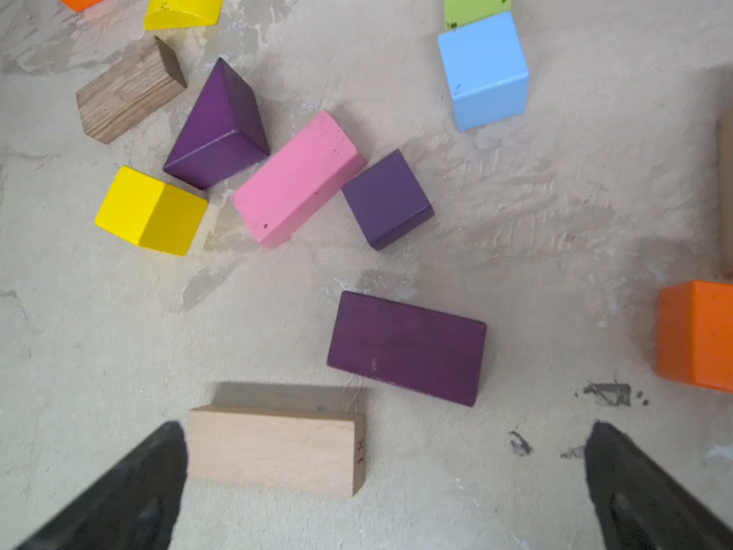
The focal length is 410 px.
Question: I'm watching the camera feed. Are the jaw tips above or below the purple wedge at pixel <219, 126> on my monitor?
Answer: In the frame, the jaw tips are below the purple wedge at pixel <219, 126>.

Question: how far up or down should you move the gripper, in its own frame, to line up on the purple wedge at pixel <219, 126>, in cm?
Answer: It's 4.0 cm up.

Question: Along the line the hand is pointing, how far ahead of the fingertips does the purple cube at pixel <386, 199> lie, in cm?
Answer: About 9.9 cm, forward only.

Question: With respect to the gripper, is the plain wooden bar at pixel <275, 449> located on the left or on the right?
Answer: Easy: left.

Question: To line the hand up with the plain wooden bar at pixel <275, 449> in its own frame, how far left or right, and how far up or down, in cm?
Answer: It's 4.6 cm left and 6.1 cm down.

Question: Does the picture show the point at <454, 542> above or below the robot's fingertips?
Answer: The point at <454, 542> appears below the robot's fingertips in the picture.

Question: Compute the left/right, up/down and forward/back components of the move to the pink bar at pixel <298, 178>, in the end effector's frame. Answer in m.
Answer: The fingertips will meet the pink bar at pixel <298, 178> after a gripper-frame move of 0.043 m left, 0.020 m up and 0.116 m forward.

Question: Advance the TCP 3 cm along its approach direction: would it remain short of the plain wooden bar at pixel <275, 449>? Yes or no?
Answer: yes

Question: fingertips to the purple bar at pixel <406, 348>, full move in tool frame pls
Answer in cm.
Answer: It's 0.7 cm right, 2.5 cm down and 6.0 cm forward in the gripper's frame.

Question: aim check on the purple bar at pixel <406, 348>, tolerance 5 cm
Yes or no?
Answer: yes

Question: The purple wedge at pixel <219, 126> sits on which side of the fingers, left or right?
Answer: Left, judging by the image.

